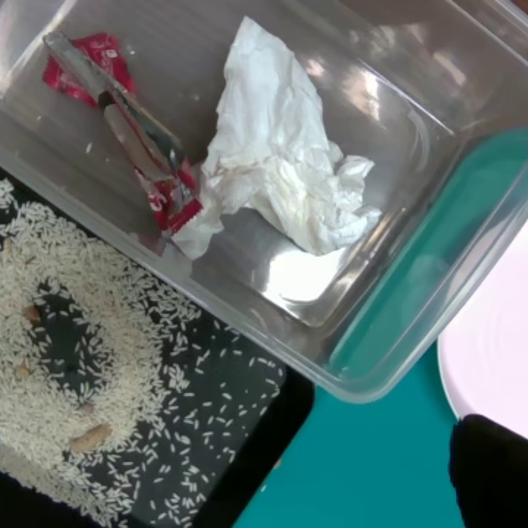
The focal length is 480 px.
end effector to the red printed snack wrapper @ (99, 46) axial (cm):
24
in-plane offset from the tool axis to the red printed snack wrapper @ (99, 46) (cm; positive means right and up):
[-8, 7]
